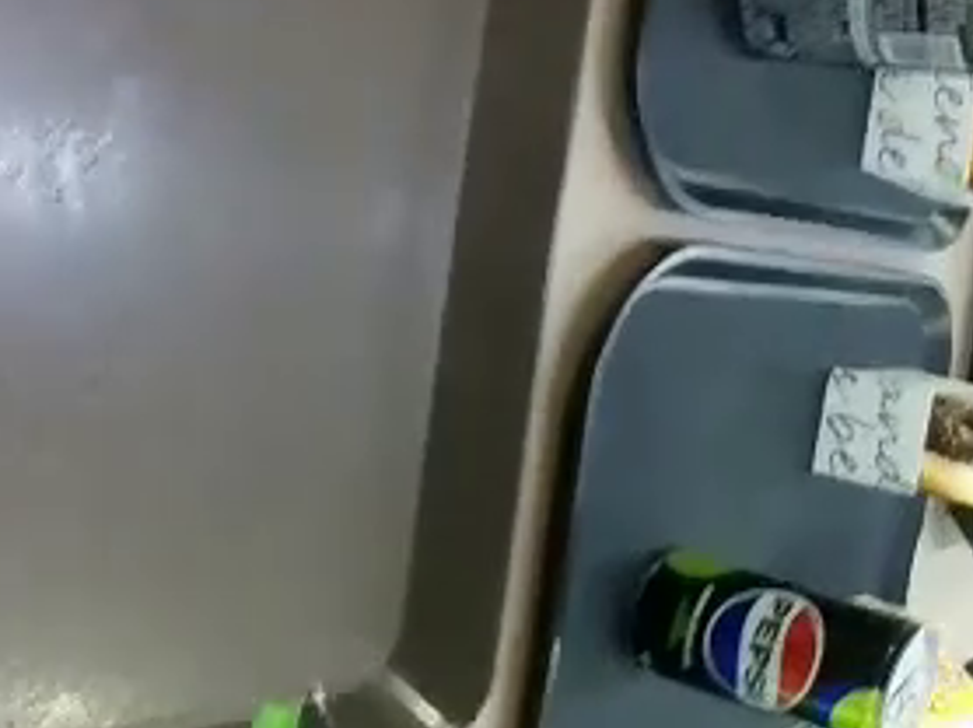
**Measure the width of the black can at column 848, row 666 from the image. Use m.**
0.049

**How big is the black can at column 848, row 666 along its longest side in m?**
0.119

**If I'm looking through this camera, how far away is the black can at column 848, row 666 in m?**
0.453

